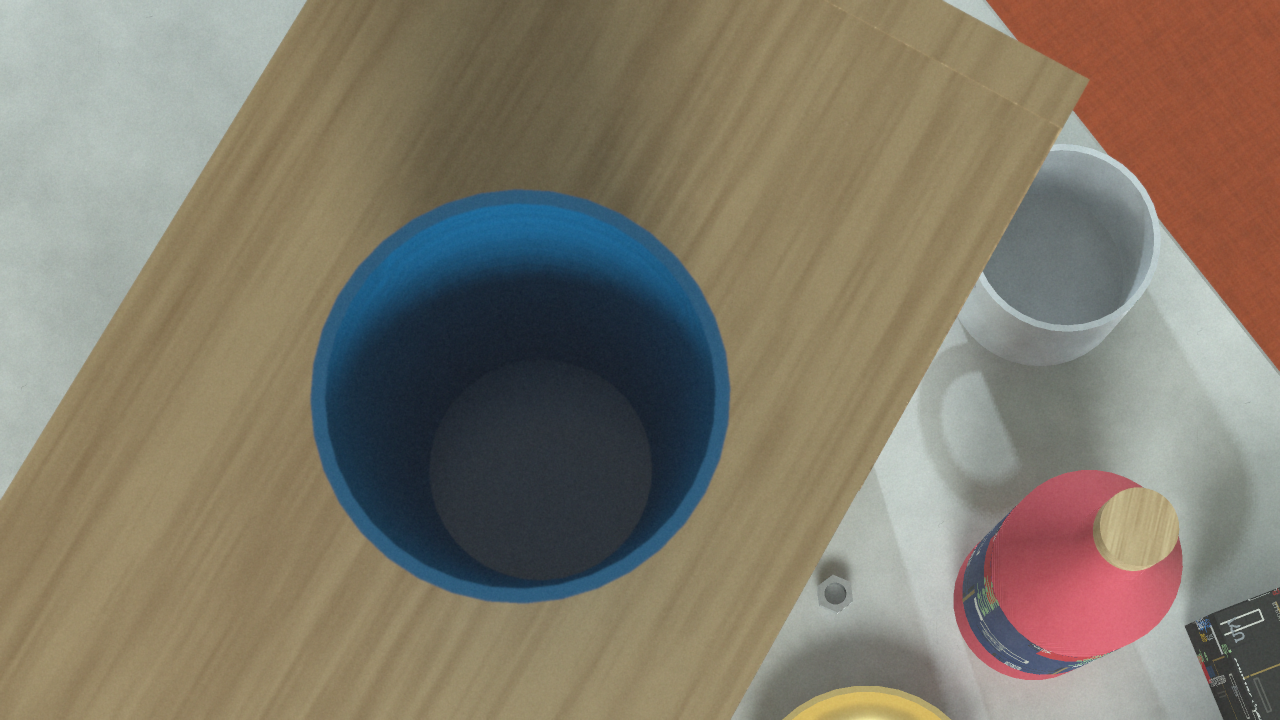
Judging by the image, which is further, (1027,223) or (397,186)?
(1027,223)

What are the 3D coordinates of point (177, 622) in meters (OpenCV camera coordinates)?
(-0.111, 0.063, 0.671)

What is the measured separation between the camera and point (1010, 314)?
4.213ft

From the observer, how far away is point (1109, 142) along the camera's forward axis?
2.315m

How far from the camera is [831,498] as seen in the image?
676mm

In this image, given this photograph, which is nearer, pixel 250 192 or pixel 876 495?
pixel 250 192

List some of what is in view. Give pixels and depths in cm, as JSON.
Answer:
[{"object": "bottle", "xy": [1069, 575], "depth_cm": 112.2}, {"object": "mug", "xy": [1066, 261], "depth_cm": 137.5}]

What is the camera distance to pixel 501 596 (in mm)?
559

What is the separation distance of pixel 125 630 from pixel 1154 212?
2.397 feet

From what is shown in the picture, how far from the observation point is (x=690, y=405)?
23.74 inches

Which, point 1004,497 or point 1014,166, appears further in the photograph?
point 1004,497

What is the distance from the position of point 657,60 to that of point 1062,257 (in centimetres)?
70.9

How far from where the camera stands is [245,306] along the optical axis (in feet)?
2.248

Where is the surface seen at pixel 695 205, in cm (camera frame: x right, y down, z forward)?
(1.4, -3.8, 69.0)

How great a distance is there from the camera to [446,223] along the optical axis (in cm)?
57.6

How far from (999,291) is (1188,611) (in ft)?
0.592

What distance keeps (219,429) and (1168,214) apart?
5.631 feet

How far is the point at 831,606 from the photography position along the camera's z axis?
1.340m
